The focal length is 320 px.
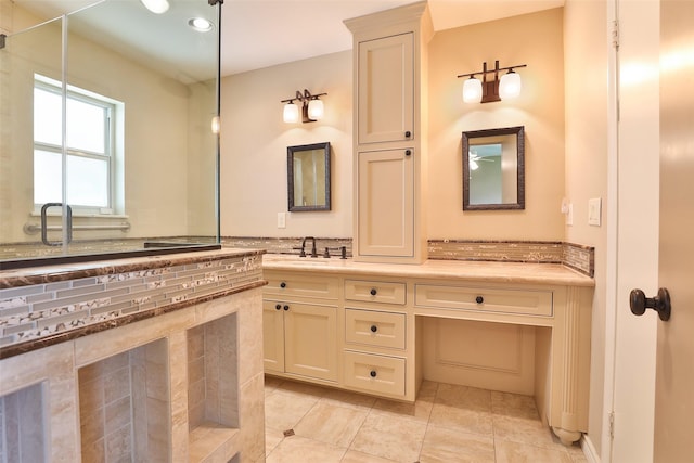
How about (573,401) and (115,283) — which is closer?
(115,283)

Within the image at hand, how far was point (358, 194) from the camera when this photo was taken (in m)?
2.21

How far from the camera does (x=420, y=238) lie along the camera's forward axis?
209 cm

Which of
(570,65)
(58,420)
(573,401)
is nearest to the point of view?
(58,420)

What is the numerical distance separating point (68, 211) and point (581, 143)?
2799mm

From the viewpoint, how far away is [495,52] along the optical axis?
7.23ft

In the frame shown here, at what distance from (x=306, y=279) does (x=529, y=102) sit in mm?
1908

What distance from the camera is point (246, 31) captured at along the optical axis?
2.37m

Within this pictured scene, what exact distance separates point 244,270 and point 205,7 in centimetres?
135

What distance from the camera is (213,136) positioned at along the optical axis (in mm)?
1812

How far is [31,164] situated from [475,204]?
2869mm

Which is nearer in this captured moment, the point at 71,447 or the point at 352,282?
the point at 71,447

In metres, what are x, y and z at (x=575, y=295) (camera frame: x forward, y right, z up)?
(1.59, 1.15, -0.32)

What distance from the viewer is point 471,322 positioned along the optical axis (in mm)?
2242

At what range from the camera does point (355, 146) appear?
2219mm

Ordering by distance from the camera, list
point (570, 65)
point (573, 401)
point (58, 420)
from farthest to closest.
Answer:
1. point (570, 65)
2. point (573, 401)
3. point (58, 420)

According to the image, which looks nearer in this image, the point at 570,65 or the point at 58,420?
the point at 58,420

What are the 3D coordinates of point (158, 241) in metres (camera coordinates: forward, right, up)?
(1.47, -0.88, -0.05)

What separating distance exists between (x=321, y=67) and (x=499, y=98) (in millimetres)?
1448

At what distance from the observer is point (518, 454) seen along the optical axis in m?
1.59

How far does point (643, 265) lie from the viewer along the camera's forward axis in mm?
1078

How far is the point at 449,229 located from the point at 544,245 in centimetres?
62

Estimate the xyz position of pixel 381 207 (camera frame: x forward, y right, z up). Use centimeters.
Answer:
(218, 24, 17)
